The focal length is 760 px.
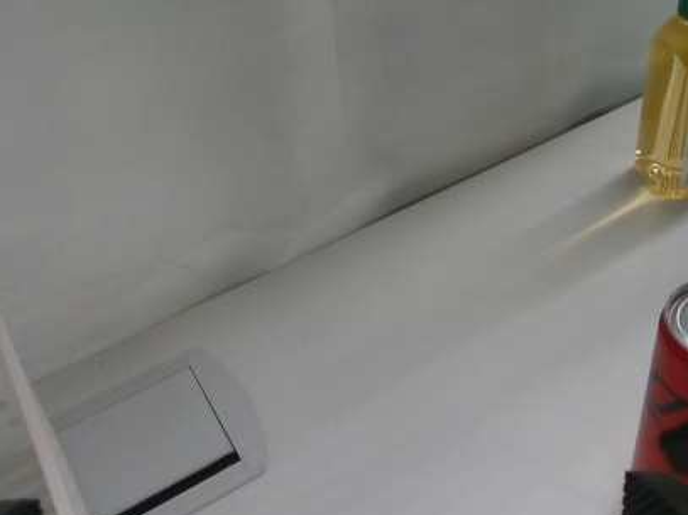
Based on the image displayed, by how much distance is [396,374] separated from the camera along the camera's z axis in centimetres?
50.8

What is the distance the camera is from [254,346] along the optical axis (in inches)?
21.67

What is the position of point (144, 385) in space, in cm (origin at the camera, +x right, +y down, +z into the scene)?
(-13.8, 8.9, 53.6)

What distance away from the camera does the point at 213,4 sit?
44.0 centimetres

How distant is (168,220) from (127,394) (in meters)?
0.125

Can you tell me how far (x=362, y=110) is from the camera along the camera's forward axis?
0.544 metres

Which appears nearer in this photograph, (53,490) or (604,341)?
(53,490)

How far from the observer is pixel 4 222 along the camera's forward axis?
459 millimetres

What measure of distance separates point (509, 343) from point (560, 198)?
0.144 meters

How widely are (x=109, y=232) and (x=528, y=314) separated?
283mm

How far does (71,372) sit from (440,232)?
11.35 inches

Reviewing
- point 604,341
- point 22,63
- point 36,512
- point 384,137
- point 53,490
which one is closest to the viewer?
point 36,512

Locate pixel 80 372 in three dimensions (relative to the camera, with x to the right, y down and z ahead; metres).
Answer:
(-0.186, 0.081, 0.551)

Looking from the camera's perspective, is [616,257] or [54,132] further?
[616,257]

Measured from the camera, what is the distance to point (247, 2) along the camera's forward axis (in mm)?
450

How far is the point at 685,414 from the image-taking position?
310 mm

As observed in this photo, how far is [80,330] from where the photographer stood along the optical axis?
1.745ft

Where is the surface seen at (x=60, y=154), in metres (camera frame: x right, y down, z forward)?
(-0.164, -0.060, 0.452)

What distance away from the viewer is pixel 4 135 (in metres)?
0.429

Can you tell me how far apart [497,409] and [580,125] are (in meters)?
0.328

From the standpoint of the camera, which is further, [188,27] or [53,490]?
[188,27]

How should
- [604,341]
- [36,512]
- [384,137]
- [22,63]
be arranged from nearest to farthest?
[36,512]
[22,63]
[604,341]
[384,137]

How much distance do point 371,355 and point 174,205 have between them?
0.544 ft
